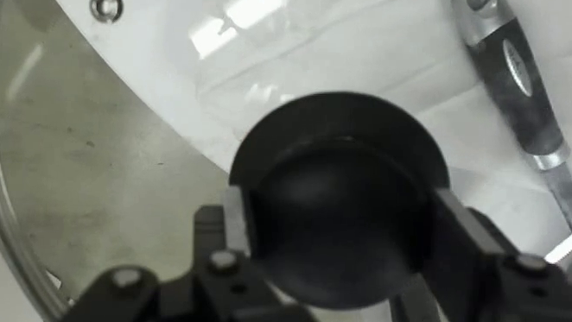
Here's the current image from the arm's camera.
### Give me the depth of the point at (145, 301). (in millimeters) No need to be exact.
112 mm.

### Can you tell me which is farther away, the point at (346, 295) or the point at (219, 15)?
The point at (219, 15).

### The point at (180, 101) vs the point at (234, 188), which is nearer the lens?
The point at (234, 188).

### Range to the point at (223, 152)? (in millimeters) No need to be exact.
420 mm.

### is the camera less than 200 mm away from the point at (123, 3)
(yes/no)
No.

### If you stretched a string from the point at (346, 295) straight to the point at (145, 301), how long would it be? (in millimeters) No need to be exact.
65 mm.

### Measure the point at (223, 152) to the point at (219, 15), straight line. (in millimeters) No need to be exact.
97 mm.

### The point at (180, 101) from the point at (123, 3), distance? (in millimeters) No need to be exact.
72 mm.

